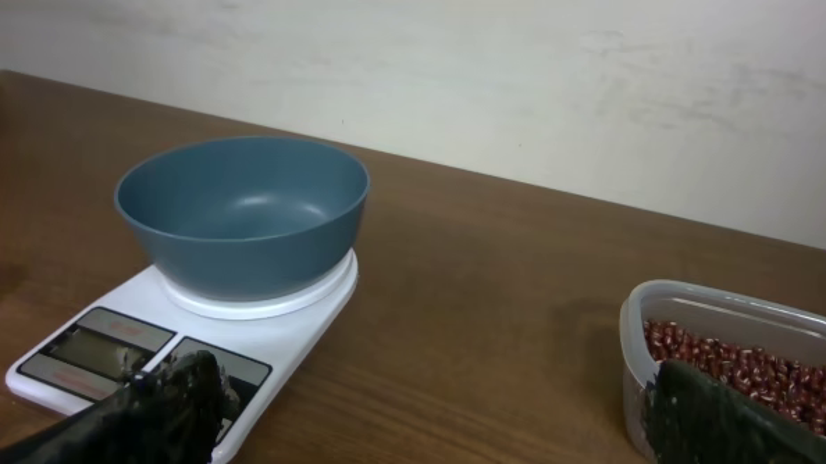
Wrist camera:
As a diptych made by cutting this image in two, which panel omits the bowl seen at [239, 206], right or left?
right
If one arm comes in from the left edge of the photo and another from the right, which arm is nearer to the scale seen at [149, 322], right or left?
left
